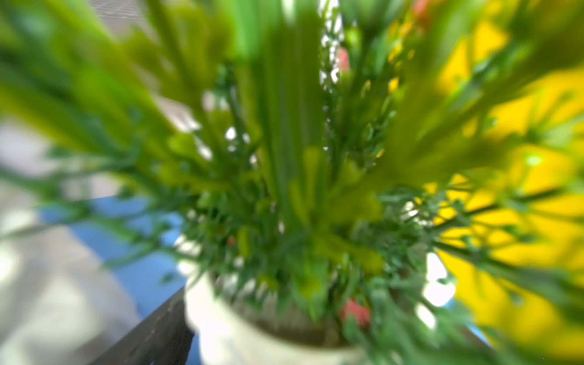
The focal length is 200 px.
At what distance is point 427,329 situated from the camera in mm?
72

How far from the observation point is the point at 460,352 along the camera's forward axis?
0.196ft

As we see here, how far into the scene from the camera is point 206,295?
0.088 m

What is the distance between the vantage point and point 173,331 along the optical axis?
0.258ft

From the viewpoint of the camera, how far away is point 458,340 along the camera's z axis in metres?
0.063

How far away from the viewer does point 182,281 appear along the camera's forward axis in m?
0.261

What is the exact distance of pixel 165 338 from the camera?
0.074 m

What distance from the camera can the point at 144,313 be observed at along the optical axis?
23.5 cm

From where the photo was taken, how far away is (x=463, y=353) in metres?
0.059
